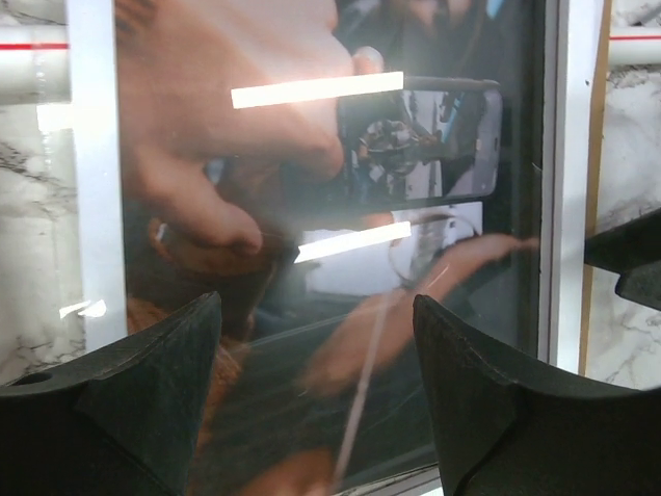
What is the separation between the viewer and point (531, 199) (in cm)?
26.1

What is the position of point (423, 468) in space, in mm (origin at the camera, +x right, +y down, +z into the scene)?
(60, 143, 260)

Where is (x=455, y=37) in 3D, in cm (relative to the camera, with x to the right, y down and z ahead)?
(6.9, -11.6, 22.4)

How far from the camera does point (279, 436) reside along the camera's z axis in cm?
21.8

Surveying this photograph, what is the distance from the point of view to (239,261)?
19.8 cm

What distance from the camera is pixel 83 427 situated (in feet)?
0.23

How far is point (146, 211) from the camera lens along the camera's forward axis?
0.18 meters

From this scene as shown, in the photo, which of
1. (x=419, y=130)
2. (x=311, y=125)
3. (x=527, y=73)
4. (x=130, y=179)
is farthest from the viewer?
(x=527, y=73)

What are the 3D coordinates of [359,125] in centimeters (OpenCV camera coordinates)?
(1.5, -6.3, 21.0)

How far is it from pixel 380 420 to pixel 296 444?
53 millimetres

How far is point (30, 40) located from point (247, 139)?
8.9 cm

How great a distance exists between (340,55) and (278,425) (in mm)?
194

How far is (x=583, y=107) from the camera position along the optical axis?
0.24 metres

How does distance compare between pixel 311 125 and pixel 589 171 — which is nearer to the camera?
pixel 311 125

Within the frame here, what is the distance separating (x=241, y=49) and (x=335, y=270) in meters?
0.12

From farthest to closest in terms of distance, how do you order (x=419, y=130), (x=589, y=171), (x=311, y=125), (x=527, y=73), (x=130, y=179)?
(x=589, y=171) > (x=527, y=73) > (x=419, y=130) > (x=311, y=125) > (x=130, y=179)

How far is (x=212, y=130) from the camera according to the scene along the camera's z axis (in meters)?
0.18

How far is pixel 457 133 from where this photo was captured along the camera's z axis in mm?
233

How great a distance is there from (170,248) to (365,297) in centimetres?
10.5

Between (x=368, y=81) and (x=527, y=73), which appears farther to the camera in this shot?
(x=527, y=73)

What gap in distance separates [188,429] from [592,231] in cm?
29.6

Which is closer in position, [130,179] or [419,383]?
[130,179]

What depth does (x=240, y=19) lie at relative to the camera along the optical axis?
0.598 ft
